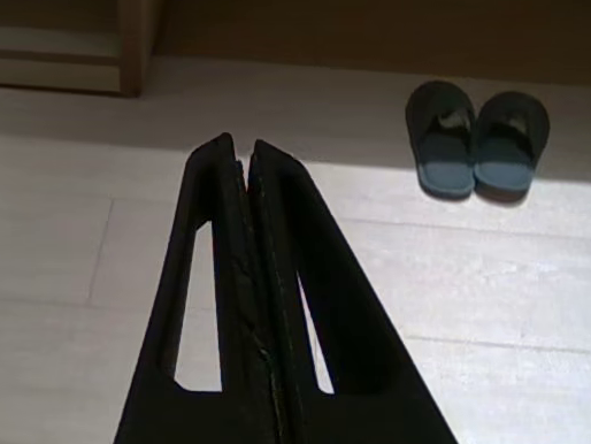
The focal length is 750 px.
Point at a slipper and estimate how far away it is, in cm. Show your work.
Pixel: (440, 108)
Edge pixels: (409, 140), (471, 140)
Apparent size = 471 - 409 = 62 px
True size: about 9.6 cm
Distance = focal length * true size / apparent size = 750 * 9.6 / 62 = 116.1 cm
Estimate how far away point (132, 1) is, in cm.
114.2
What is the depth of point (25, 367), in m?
0.858
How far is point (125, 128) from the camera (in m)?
1.190
